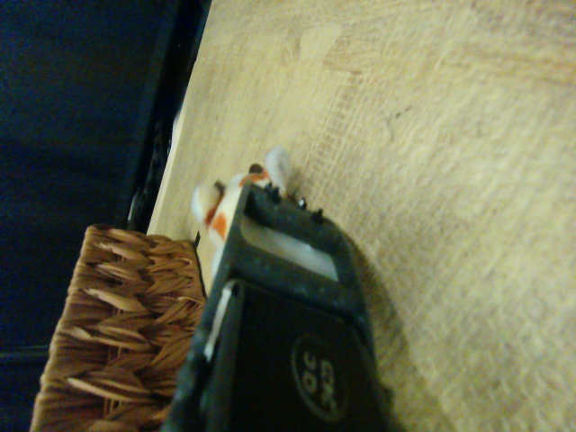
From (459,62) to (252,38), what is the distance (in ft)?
0.655

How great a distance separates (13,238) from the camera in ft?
1.378

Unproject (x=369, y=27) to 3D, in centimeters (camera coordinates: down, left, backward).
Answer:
(-7.1, -4.4, -10.3)

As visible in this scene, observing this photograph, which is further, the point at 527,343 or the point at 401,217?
the point at 401,217

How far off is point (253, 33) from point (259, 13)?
0.058ft

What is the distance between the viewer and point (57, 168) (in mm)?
427

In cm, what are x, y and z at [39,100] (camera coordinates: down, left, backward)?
(-15.4, 36.6, -39.2)

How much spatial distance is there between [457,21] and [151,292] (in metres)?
0.196

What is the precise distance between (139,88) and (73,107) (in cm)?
11.0

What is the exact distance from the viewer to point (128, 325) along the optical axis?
132mm

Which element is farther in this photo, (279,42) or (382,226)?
(279,42)

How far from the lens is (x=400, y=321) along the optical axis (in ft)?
0.222

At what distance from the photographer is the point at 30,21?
0.361 m

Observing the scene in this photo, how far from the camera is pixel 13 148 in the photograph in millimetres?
392

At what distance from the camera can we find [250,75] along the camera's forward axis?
0.688ft

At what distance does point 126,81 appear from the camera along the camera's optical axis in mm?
441

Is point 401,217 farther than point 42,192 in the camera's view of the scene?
No

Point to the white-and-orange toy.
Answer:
(226, 202)
